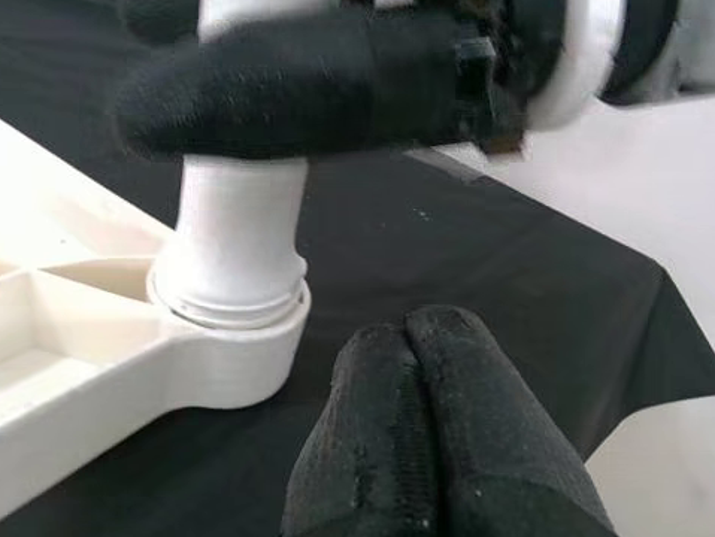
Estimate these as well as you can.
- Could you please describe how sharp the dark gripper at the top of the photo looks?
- Somewhat blurry
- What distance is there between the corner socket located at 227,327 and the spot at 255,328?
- around 9 mm
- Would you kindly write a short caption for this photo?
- A robot's wrist view of a white tube standing in the corner of a white frame on a black-covered table.
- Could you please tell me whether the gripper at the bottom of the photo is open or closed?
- The gripper at the bottom appears closed, with its two dark fingers pressed together.
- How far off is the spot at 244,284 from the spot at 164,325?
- around 27 mm
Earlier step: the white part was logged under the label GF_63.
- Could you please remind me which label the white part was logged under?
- GF_63
